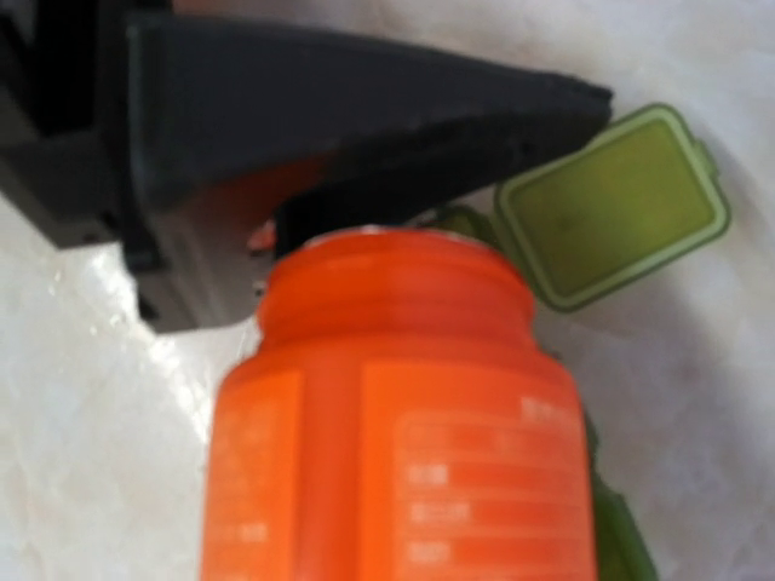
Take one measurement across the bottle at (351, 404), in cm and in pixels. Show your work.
Real size ≈ 4.5 cm
Endpoints: (216, 404), (579, 404)
Size in pixels = 579 - 216 = 363 px
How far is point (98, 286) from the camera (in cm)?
15.1
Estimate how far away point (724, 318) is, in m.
0.127
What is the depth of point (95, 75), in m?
0.080
